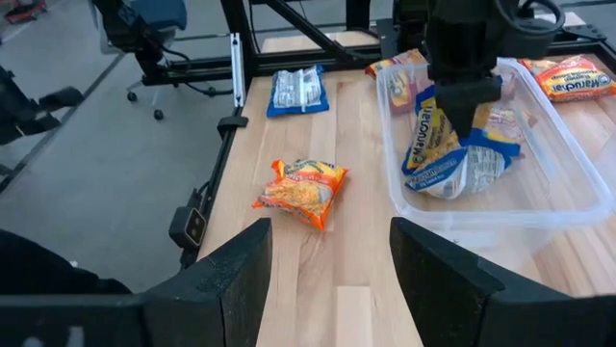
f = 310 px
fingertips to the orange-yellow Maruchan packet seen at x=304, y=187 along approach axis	12 in
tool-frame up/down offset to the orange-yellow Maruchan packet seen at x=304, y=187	5 in down
